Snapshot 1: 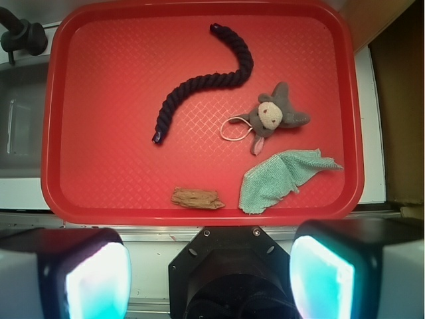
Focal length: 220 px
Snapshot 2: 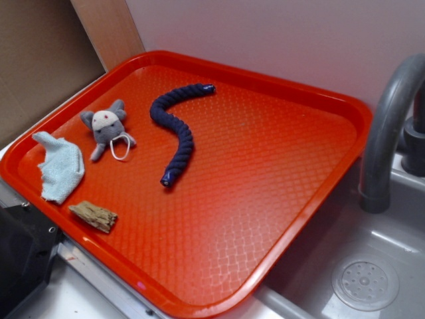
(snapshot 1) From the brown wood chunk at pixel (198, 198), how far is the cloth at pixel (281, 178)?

roughly 0.104 m

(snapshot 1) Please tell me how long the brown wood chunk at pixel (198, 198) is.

roughly 0.061 m

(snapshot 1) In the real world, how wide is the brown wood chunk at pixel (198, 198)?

roughly 0.024 m

